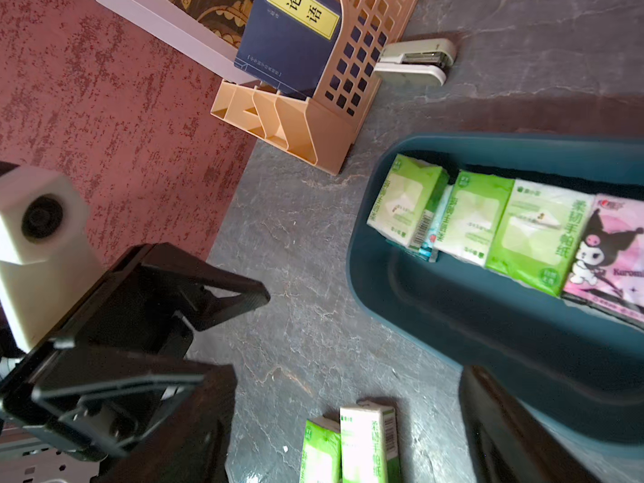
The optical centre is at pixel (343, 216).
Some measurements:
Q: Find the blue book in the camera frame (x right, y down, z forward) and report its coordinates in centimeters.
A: -6.2, -23.6, 40.4
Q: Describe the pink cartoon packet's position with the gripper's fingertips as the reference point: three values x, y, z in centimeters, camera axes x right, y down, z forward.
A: 18.3, -3.2, 9.3
